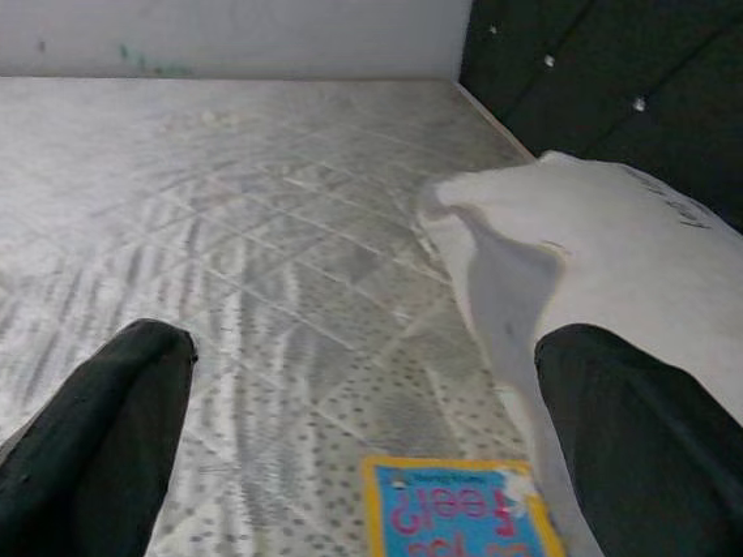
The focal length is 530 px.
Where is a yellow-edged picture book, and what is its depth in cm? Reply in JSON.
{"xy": [469, 548], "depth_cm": 44.1}
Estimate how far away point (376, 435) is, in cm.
52.5
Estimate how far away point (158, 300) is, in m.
0.664
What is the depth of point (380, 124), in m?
1.157
